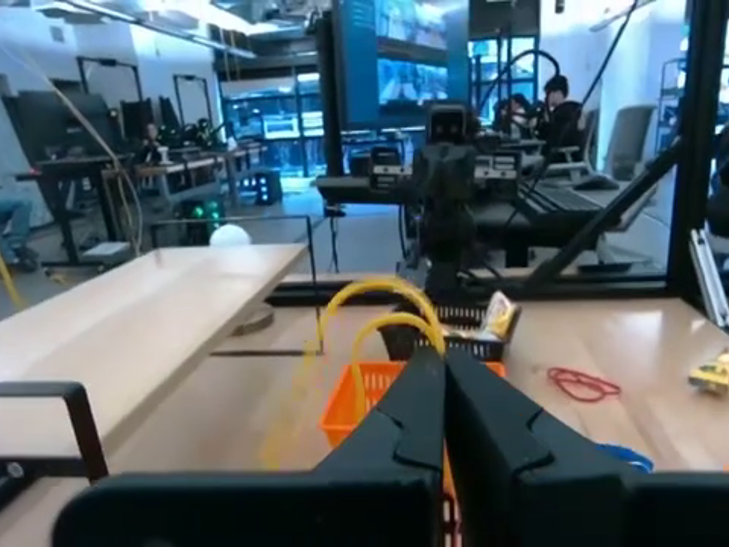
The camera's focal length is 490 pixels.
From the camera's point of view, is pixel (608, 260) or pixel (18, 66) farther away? pixel (18, 66)
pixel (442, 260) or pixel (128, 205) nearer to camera pixel (442, 260)
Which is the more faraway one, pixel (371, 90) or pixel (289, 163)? pixel (289, 163)
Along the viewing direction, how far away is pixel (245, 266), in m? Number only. 0.53
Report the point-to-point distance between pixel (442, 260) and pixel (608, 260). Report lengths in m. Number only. 0.38
